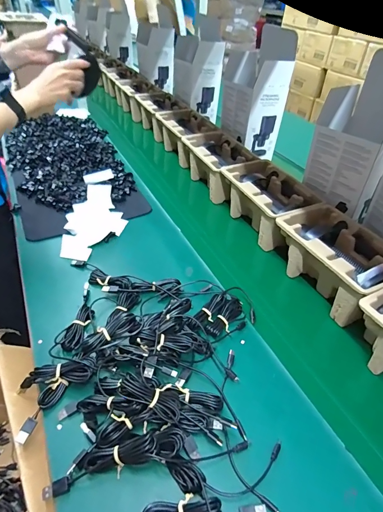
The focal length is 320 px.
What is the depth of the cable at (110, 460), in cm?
38.5
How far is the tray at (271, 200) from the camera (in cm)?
77.6
